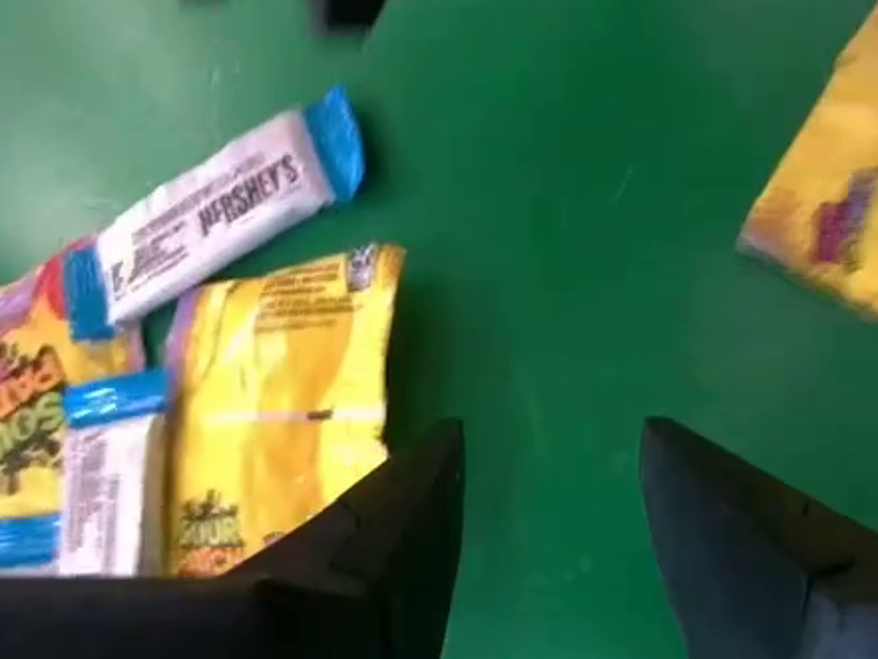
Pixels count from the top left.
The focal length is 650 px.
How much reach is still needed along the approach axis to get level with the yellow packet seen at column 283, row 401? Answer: The along-axis distance from the fingertips to the yellow packet seen at column 283, row 401 works out to 1.2in.
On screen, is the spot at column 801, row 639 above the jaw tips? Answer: No.
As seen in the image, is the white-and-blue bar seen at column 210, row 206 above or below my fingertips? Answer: The white-and-blue bar seen at column 210, row 206 appears above the fingertips in the image.
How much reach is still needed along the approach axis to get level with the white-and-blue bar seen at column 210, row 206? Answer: The along-axis distance from the fingertips to the white-and-blue bar seen at column 210, row 206 works out to 2.7in.
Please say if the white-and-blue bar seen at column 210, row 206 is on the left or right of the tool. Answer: Relative to the gripper, the white-and-blue bar seen at column 210, row 206 is on the left.
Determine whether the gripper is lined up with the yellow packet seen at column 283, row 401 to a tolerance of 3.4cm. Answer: no
